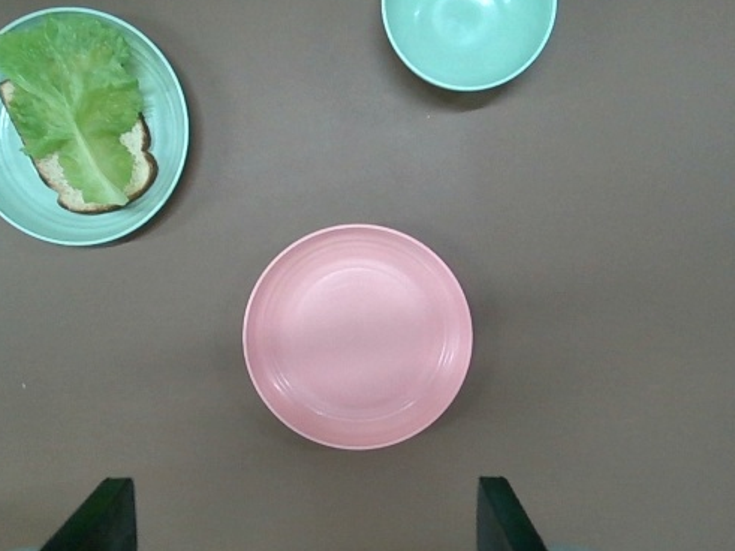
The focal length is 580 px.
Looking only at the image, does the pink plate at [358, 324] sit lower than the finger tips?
no

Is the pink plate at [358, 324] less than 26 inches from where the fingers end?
yes

